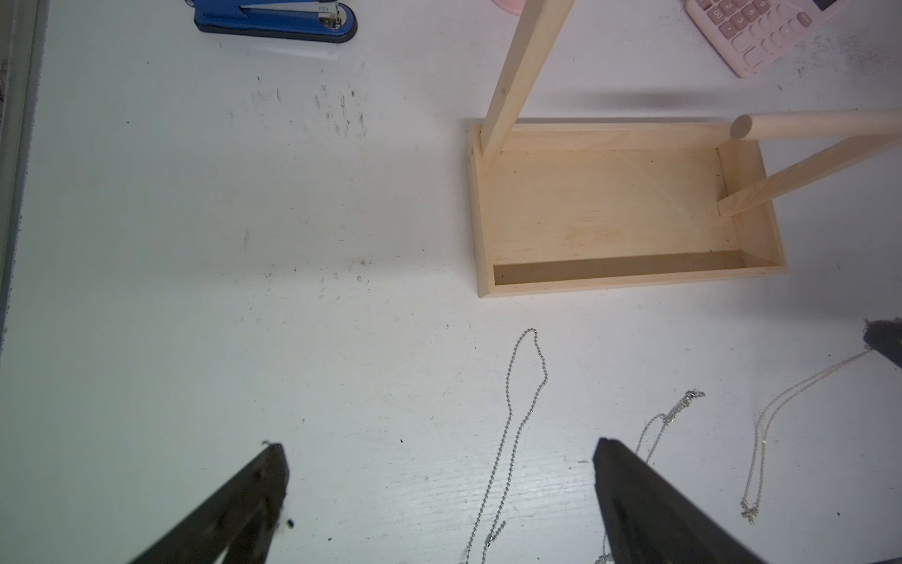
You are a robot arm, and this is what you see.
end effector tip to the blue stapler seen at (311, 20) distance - 398 millimeters.
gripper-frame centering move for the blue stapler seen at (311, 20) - Left by 136 millimeters / up by 162 millimeters.
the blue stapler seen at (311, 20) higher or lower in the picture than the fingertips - Higher.
